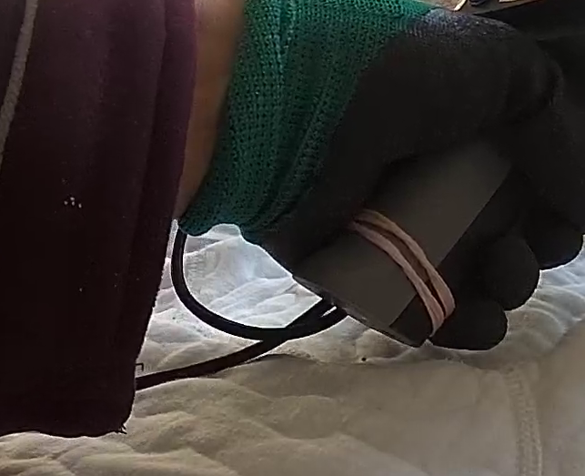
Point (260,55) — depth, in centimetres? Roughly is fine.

16 centimetres

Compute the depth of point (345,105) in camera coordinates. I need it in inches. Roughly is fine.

7 inches

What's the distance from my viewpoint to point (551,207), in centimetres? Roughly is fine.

21 centimetres

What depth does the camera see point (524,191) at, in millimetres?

201 millimetres

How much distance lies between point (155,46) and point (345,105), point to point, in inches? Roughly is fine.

2 inches

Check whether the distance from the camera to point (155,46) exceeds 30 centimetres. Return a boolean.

false

